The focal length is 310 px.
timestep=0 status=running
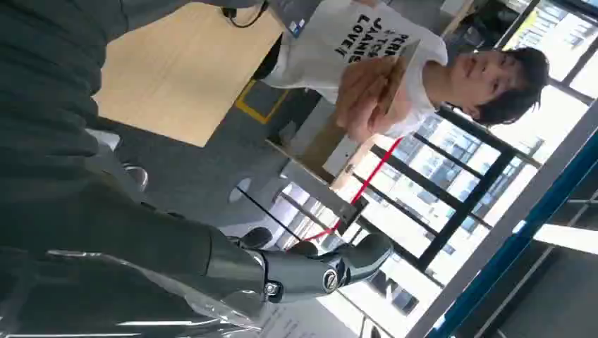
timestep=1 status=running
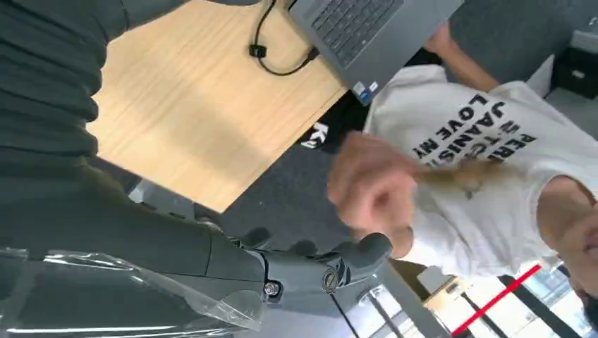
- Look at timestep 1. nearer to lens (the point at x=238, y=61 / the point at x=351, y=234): point at x=238, y=61
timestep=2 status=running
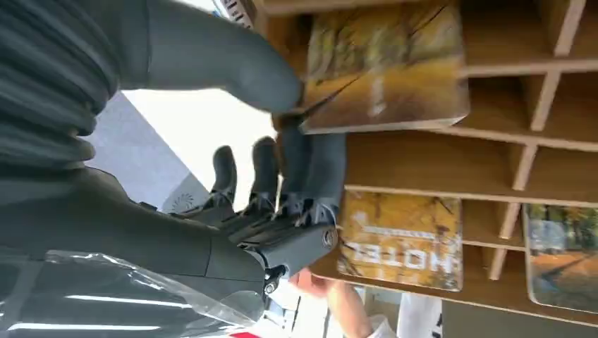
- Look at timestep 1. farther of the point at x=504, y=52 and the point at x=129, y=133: point at x=504, y=52
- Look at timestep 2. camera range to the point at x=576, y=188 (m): 0.1
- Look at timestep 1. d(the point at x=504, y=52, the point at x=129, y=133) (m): 2.4
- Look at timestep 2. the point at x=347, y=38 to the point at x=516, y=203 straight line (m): 0.1
